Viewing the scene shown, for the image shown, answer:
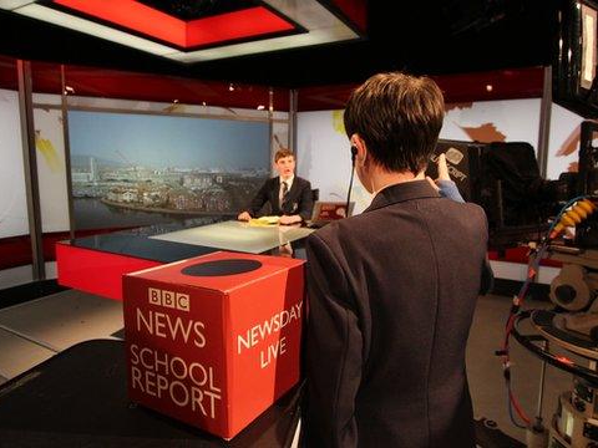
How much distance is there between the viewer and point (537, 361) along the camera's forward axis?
305cm

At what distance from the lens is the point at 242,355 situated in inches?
26.0

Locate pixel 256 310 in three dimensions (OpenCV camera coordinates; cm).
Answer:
(-7, 14, 67)

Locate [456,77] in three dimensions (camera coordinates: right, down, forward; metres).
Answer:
(1.83, -1.69, 4.77)

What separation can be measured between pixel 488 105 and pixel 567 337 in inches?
156

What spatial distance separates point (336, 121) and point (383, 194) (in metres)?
5.06

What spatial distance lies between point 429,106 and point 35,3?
3.26 metres

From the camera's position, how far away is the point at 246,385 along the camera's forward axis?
2.23 ft

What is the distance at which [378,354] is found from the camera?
0.82m

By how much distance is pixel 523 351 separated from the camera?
126 inches

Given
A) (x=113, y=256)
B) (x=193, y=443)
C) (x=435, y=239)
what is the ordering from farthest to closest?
1. (x=113, y=256)
2. (x=435, y=239)
3. (x=193, y=443)

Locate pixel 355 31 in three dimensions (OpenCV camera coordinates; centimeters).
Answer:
(51, -172, 371)

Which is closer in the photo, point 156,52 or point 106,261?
point 106,261

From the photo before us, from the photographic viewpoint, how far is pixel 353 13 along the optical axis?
11.3 feet

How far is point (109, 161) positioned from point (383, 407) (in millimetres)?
4555

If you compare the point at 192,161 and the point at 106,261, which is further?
the point at 192,161

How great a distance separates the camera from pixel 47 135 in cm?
425

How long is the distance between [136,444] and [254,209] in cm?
382

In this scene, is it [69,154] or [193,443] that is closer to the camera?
[193,443]

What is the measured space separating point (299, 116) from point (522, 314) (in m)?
4.92

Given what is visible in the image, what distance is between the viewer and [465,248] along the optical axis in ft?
2.86

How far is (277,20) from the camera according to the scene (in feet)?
12.1

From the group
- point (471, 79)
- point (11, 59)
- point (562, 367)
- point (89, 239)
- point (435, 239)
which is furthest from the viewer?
point (471, 79)
